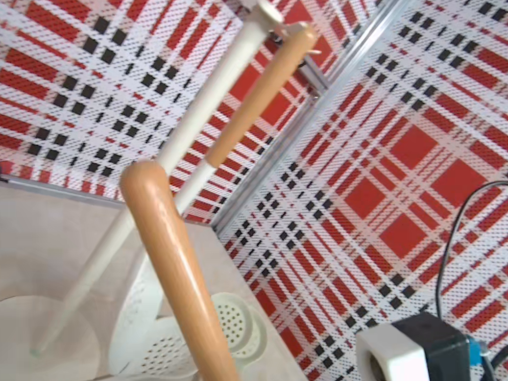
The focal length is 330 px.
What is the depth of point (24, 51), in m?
0.47
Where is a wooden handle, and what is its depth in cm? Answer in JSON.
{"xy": [145, 188], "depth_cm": 12.9}
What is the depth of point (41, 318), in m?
0.41
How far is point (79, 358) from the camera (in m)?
0.40
